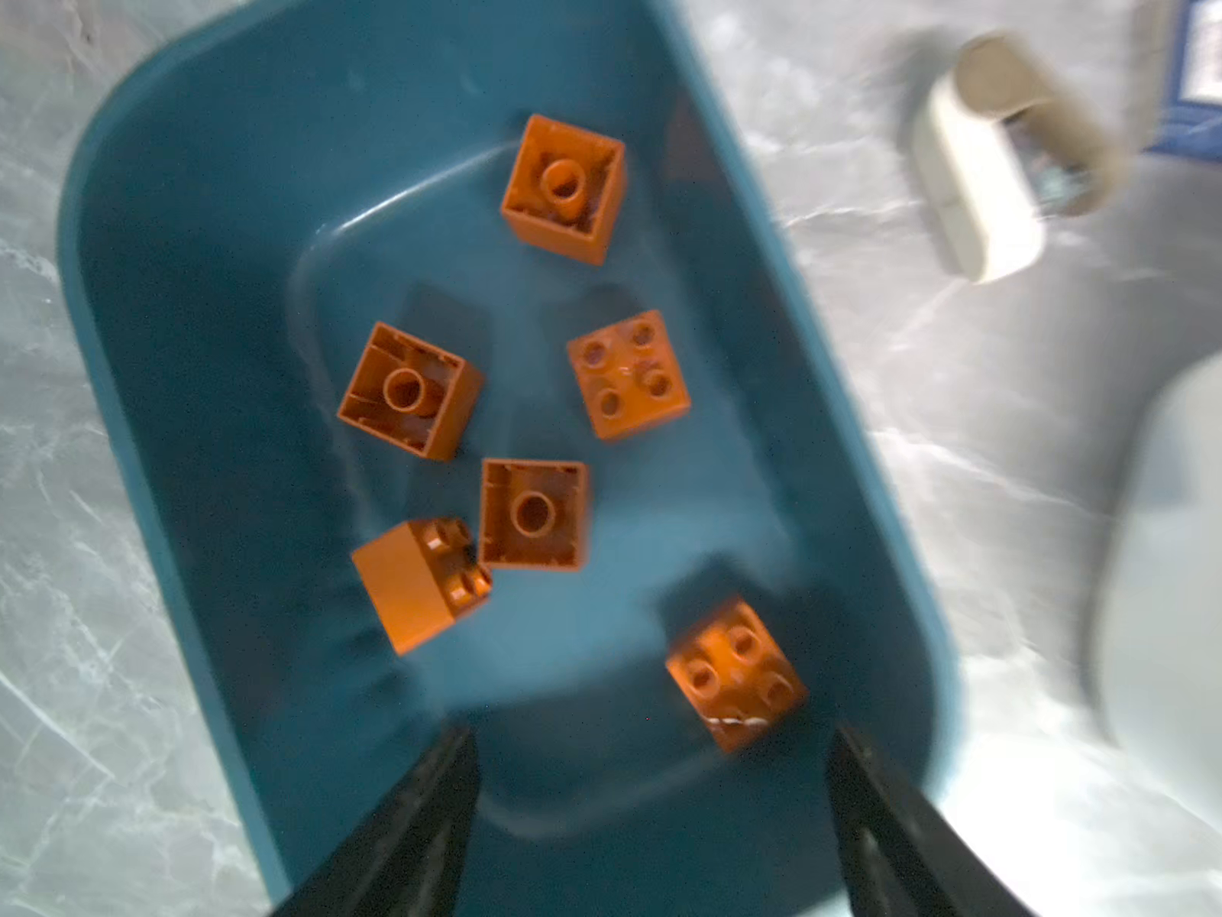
Give me the width of the orange-brown brick @ (x=731, y=670), please. Use meters. No need to be exact. Approximately 0.03 meters.
Along the viewing direction, how far away is the orange-brown brick @ (x=731, y=670) (meters)? No need to be exact. Approximately 0.16 meters.
